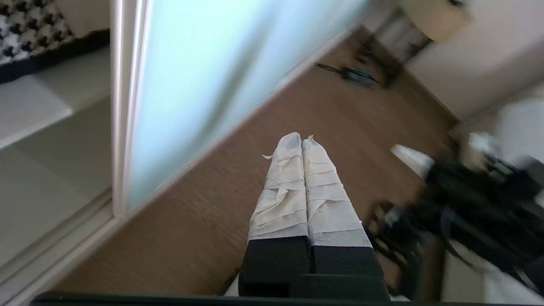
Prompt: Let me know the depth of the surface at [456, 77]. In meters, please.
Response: ~1.875 m.

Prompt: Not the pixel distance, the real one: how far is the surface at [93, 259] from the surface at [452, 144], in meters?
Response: ~2.276 m.

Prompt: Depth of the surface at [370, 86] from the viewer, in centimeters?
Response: ~195.0 cm.

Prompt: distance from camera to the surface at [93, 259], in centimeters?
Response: ~80.7 cm.

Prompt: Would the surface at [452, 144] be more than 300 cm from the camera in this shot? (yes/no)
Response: No.

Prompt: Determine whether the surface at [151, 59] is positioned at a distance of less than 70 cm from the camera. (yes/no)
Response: Yes.

